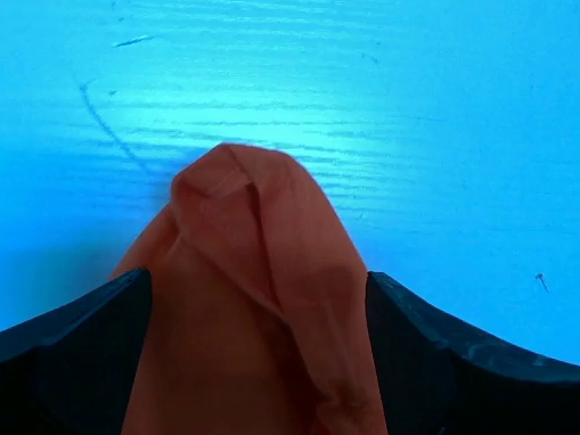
Find the depth of point x=218, y=33. I need it in millimeters. Number only.

165

Is point x=369, y=247 more in the foreground than the shirt at pixel x=258, y=227? (Y/N)

N

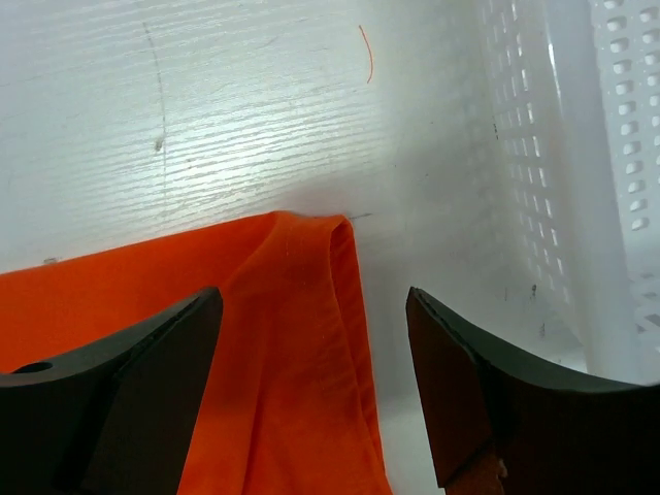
Find the depth of the shirt at pixel x=294, y=309. I need it in millimeters. Number only.

187

